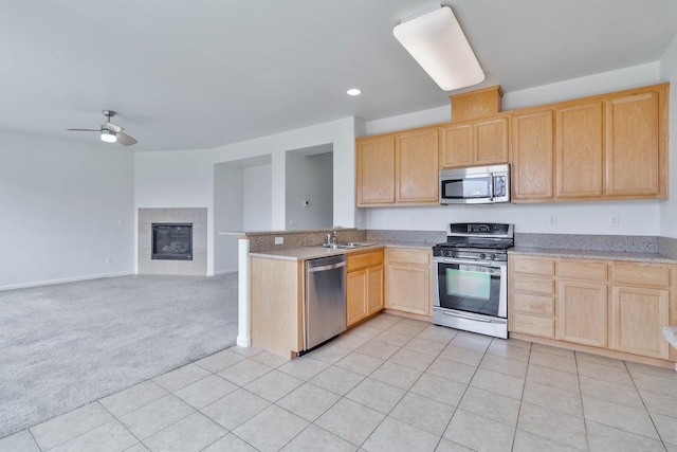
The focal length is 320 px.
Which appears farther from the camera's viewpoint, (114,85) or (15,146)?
(15,146)

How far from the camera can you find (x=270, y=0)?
2.13 meters

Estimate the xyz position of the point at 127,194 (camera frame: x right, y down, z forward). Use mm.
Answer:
(-4568, -687, 6883)

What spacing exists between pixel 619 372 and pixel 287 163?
4775mm

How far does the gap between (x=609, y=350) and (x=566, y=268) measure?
77cm

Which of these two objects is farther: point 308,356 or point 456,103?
point 456,103

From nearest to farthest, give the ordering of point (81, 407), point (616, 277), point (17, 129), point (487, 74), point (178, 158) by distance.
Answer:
1. point (81, 407)
2. point (616, 277)
3. point (487, 74)
4. point (17, 129)
5. point (178, 158)

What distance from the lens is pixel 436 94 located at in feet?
12.3

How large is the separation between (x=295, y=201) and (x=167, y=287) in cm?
270

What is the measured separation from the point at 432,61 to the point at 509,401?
2600mm

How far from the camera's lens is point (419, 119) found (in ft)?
14.4

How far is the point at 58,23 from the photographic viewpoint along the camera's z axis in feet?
7.80

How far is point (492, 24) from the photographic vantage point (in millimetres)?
2406

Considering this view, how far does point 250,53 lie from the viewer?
2818 mm

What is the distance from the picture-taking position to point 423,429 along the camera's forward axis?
73.0 inches

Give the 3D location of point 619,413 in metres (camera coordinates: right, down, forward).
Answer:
(1.76, 1.17, 1.99)

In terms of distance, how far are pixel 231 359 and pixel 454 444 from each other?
1899mm

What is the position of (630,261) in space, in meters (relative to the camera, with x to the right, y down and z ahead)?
(2.43, 0.30, 2.64)

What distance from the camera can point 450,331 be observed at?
3.44 metres

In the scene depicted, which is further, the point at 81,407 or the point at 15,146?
the point at 15,146

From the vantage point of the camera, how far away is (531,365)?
8.69 ft

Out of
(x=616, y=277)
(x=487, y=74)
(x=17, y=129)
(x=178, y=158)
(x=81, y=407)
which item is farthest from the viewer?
(x=178, y=158)

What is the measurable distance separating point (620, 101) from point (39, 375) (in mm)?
5444
